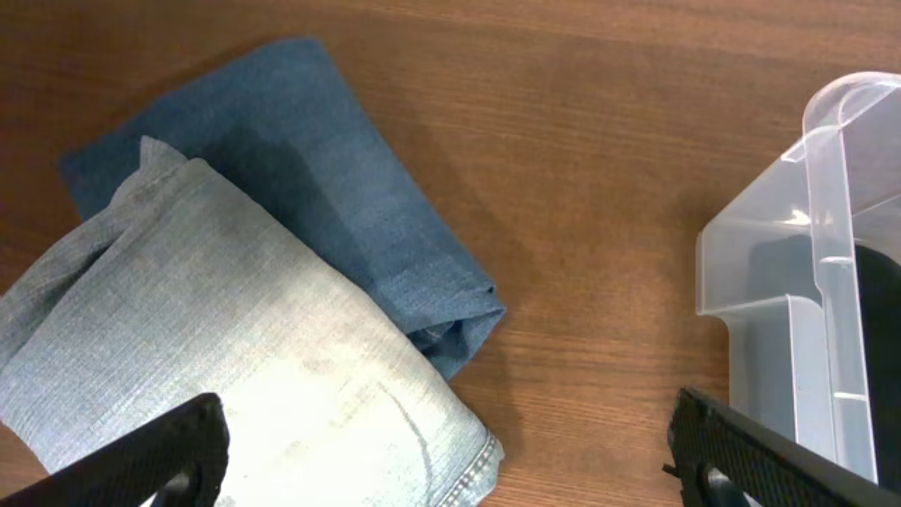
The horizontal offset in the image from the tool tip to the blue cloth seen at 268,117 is 4.6 inches to the left.
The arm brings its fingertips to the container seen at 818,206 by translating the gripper 5.7 inches to the right, 0.4 inches up and 3.8 inches forward.
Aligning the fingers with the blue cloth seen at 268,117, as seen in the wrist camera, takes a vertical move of 0.9 inches up.
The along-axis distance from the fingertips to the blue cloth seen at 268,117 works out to 8.9 inches.
